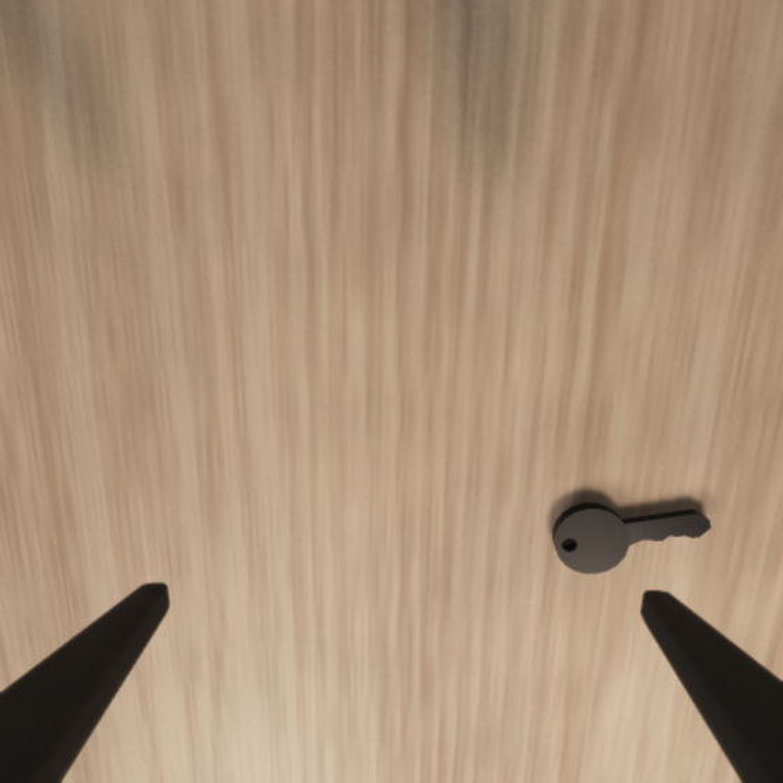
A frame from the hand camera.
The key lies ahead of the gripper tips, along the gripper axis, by 0.053 m.
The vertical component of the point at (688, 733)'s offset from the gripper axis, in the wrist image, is 0.082 m down.
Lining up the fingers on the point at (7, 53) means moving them 0.096 m to the left and 0.099 m up.
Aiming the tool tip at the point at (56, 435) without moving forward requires 0.099 m to the left and 0.002 m up.
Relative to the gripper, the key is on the right.
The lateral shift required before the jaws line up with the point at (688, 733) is 0.083 m to the right.
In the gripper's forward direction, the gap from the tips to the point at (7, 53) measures 0.070 m.
